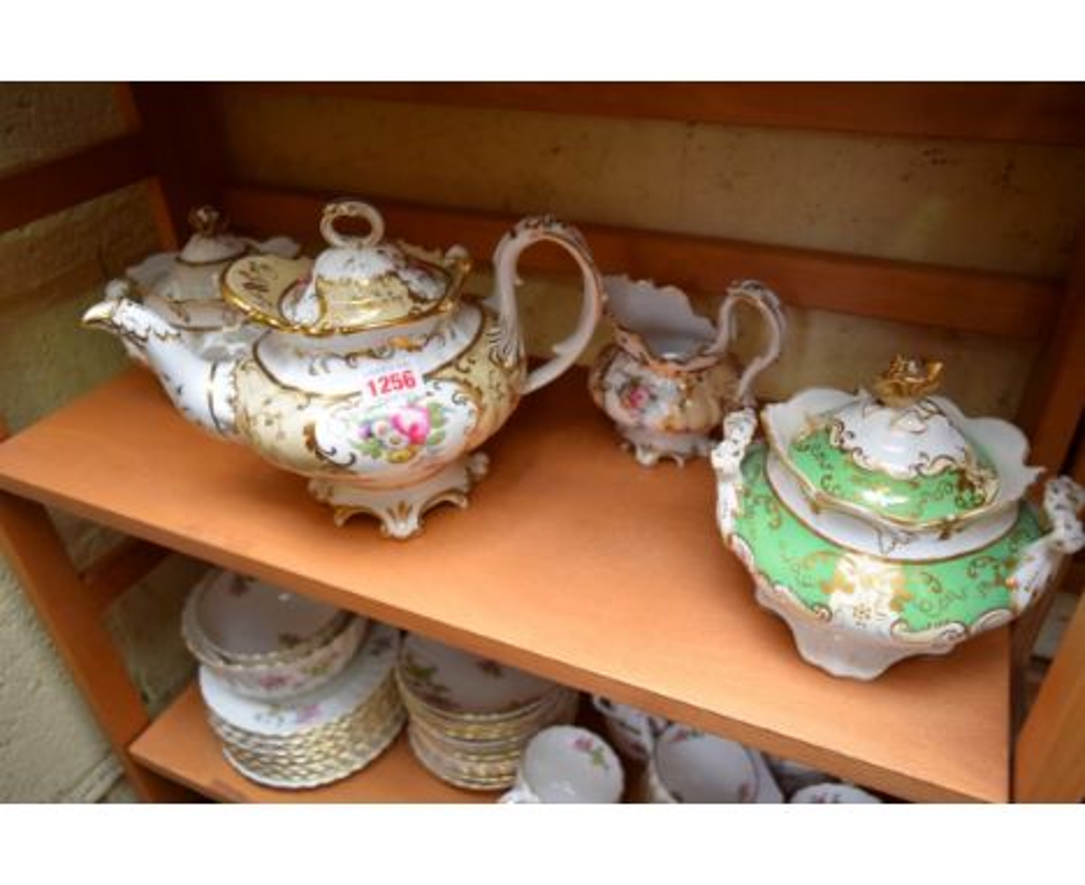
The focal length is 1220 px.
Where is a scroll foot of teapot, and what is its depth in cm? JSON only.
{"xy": [402, 501], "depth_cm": 72.0}
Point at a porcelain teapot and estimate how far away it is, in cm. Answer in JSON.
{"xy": [367, 362], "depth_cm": 66.4}
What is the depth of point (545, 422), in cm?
81.7
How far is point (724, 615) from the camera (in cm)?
67.4
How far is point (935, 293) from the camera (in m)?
0.744
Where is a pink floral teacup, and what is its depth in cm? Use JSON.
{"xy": [566, 770], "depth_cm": 88.3}
